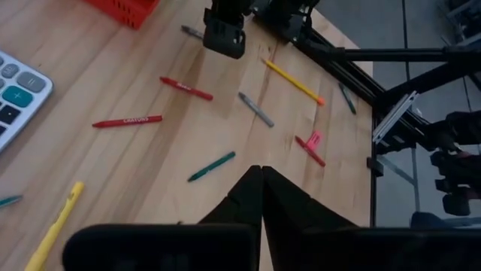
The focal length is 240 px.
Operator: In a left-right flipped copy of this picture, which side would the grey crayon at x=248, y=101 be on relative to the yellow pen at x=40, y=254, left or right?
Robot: Left.
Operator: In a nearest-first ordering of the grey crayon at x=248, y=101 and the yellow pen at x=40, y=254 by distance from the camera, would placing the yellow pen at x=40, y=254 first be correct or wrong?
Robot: Correct.
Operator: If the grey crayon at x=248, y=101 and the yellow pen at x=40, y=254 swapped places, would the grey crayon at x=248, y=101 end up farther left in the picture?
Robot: Yes.
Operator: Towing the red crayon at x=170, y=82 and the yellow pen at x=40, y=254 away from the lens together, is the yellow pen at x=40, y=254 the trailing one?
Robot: Yes.
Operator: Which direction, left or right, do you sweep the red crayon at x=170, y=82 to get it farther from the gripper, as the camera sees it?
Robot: Left.
